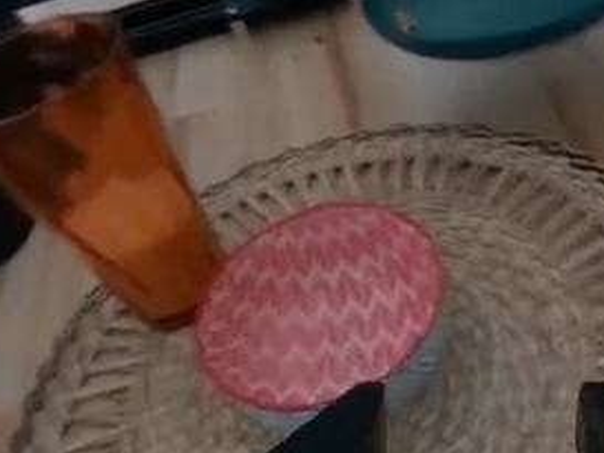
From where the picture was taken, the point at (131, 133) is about 36.5 cm away.
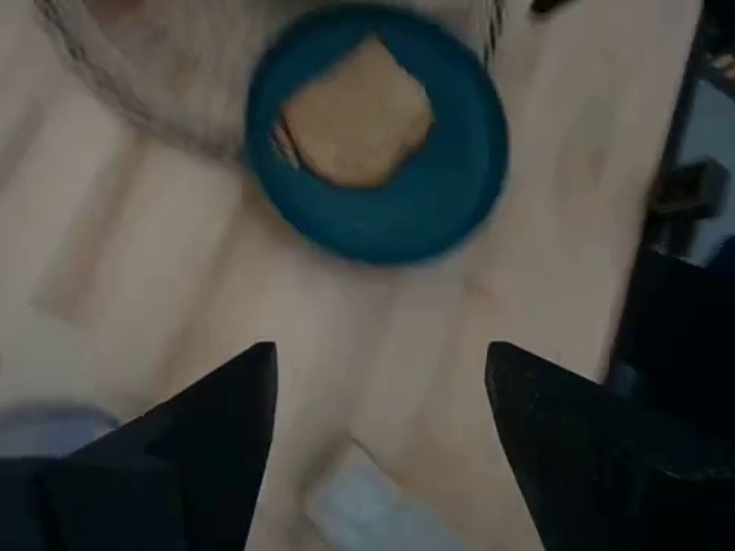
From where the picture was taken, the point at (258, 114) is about 34.5 cm away.
